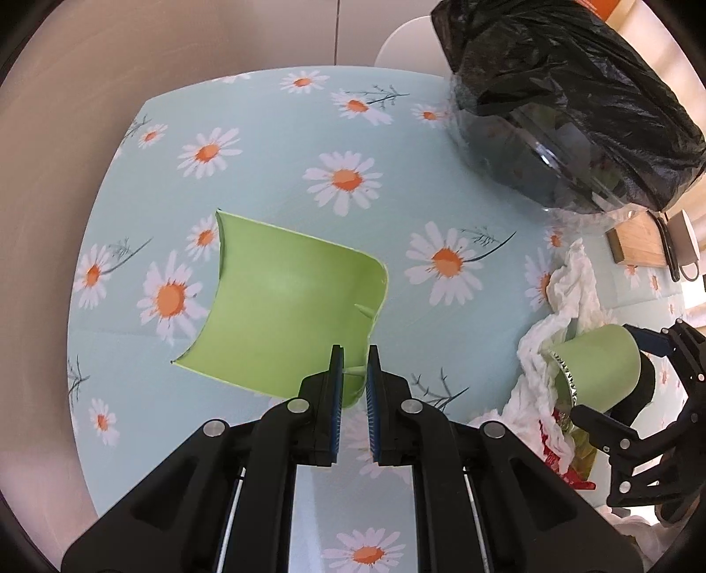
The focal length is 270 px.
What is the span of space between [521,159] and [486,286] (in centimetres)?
10.0

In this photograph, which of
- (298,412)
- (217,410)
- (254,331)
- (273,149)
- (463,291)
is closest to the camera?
(298,412)

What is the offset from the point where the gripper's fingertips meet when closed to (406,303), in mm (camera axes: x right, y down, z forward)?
(36, -24, 47)

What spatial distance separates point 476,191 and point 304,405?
0.706 feet

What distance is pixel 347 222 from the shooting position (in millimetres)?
189

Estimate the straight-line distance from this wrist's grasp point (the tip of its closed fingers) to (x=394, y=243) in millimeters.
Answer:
92

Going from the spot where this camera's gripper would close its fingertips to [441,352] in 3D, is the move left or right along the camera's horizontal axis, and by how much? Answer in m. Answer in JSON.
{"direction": "right", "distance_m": 0.060}

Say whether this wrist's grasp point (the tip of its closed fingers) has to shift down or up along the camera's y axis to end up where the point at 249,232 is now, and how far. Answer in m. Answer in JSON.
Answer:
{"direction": "up", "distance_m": 0.062}

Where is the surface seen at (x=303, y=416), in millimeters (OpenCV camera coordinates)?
(-14, 37, 72)

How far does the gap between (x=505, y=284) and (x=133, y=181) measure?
35.0cm

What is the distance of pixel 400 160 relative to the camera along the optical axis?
209 mm

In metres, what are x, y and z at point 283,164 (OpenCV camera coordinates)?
(-0.056, -0.099, 0.199)

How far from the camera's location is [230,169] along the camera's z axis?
0.195 meters

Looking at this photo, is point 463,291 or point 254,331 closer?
point 254,331

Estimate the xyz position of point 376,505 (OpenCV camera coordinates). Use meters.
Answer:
(0.016, 0.147, 0.139)

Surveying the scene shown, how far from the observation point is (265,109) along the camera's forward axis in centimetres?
21.8

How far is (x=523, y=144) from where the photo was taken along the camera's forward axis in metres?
0.139

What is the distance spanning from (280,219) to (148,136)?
0.705 ft

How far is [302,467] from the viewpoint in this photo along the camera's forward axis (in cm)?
14.4

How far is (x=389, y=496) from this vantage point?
0.465ft

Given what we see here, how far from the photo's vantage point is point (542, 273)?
194mm

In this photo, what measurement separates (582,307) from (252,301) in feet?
0.784

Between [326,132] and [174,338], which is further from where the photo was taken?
[326,132]

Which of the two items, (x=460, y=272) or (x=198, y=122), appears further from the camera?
(x=198, y=122)

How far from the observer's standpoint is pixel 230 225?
0.130 meters

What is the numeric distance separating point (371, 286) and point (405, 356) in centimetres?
6.3

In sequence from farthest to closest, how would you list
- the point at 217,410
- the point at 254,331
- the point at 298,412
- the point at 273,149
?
the point at 273,149, the point at 217,410, the point at 254,331, the point at 298,412
